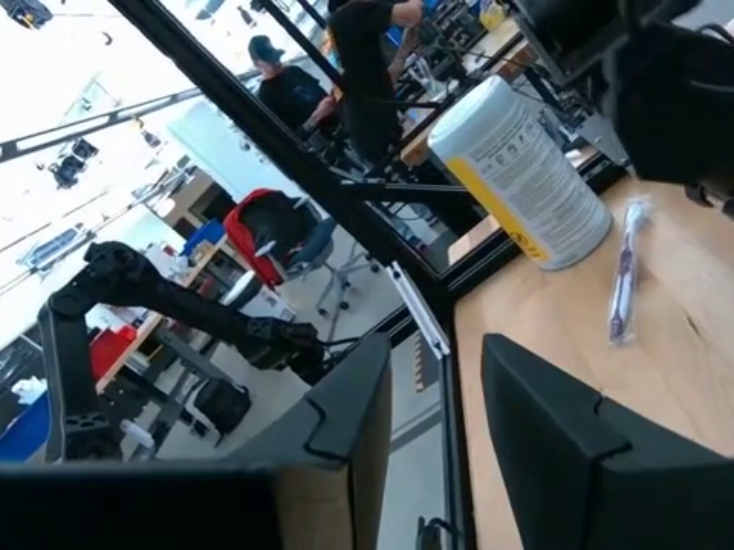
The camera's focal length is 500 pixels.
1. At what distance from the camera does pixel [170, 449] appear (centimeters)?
405.5
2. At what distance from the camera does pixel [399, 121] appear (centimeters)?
225.7
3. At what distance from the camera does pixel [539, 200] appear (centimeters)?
52.6
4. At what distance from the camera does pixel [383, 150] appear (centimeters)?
219.4
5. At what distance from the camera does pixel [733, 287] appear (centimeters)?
37.3
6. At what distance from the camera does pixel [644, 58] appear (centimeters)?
22.9
